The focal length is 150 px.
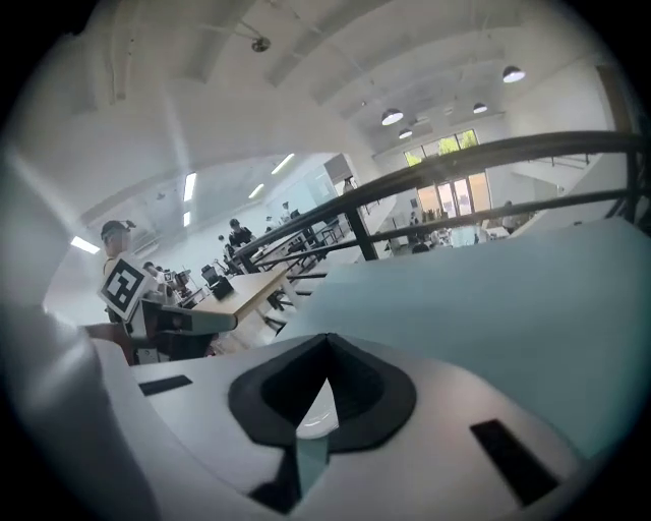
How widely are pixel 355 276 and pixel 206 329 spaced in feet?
1.471

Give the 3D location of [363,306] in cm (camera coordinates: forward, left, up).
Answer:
(38.0, -9.0, -12.2)

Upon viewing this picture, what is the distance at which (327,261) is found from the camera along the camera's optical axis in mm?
2815

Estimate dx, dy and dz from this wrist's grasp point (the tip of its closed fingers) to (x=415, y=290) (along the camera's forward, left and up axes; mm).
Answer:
(234, -217, -23)

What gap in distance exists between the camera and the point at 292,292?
106.7cm

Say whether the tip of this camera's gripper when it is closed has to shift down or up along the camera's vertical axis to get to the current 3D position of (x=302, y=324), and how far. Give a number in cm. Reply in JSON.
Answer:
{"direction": "down", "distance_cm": 13.5}

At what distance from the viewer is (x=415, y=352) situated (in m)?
0.216

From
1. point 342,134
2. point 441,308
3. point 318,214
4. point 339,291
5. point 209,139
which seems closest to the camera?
point 441,308

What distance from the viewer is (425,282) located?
1.132ft

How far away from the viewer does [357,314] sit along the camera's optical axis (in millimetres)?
364

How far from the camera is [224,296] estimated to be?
1132mm

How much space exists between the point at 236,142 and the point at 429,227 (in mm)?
2544

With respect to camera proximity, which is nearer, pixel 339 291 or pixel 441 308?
pixel 441 308

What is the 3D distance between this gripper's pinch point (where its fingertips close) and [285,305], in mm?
1977

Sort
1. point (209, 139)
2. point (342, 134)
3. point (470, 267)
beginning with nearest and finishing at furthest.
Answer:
point (470, 267) → point (209, 139) → point (342, 134)

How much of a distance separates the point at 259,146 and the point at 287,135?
742mm

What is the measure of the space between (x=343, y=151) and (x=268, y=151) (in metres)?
2.702

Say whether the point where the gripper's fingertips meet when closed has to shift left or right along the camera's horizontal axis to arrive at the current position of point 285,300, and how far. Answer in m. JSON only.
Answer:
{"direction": "left", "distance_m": 0.513}

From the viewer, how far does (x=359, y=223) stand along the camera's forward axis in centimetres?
69.2

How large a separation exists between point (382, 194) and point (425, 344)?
0.534 m

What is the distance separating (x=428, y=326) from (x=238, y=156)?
2.594m

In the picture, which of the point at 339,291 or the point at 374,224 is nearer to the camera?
the point at 339,291

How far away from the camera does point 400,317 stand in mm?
296

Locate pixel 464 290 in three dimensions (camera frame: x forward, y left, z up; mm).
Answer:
(262, -290, -67)

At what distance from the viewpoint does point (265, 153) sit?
2.083m

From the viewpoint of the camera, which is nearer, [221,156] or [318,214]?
[318,214]

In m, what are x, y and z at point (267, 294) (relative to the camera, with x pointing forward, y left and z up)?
(0.921, 0.387, -0.223)
